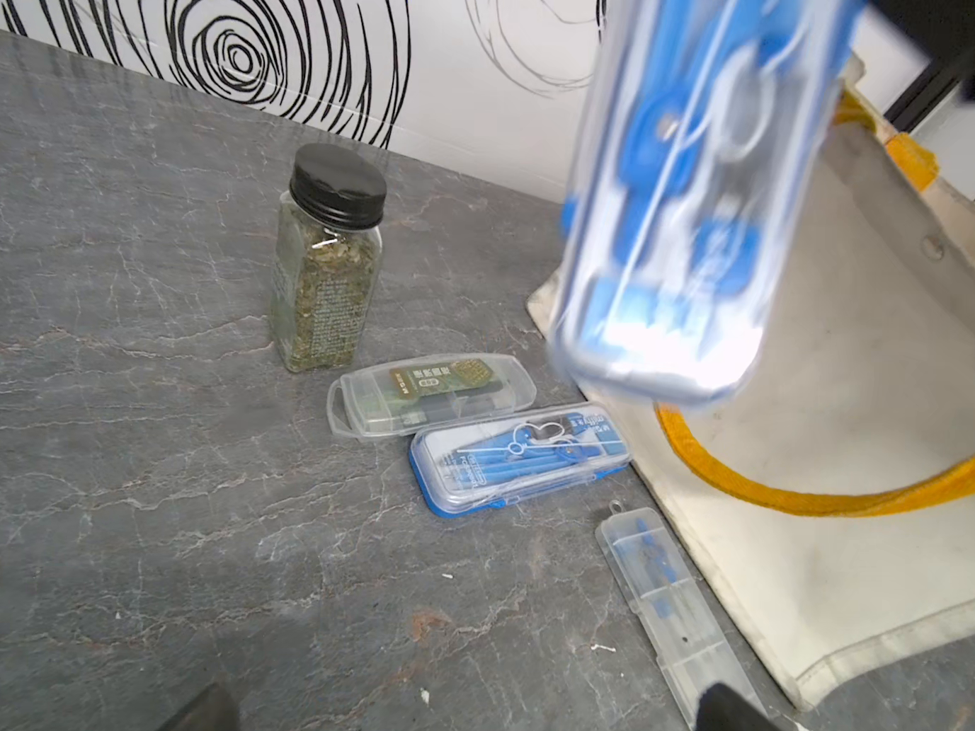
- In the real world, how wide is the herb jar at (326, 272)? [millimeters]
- About 51 mm.
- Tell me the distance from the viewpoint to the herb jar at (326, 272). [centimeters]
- About 22.7 cm.
